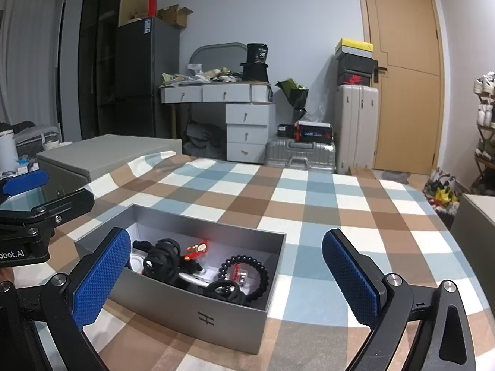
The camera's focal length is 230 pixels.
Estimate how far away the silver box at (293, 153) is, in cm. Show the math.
True size ≈ 46.1 cm
Edge pixels: (265, 151), (335, 158)
Apparent size = √((335 - 265)² + (158 - 151)²) = 70 px
Depth = focal length × true size / apparent size = 230 × 46.1 / 70 = 151.5 cm
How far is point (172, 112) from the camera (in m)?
2.083
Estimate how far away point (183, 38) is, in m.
2.181
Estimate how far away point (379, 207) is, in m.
0.361
